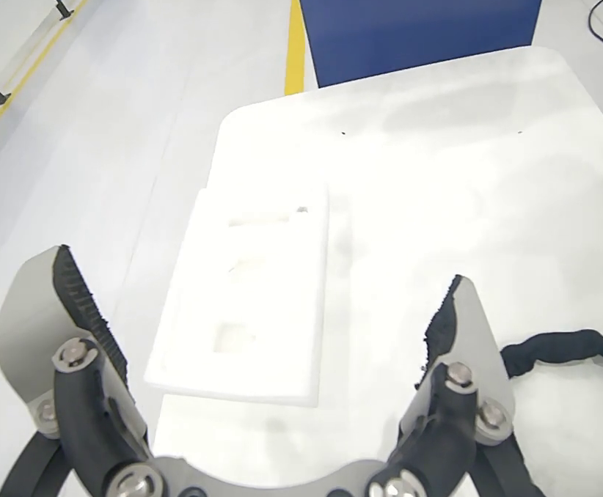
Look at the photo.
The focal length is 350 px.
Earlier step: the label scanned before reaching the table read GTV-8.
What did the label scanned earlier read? GTV-8
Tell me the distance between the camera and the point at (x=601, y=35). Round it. I'd estimate 150 cm.
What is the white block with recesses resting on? On the white table
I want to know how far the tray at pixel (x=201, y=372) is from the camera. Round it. The depth is 39 cm.
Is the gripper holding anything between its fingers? No, the gripper's fingers are open and not holding anything.
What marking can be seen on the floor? There are yellow lines on the floor.
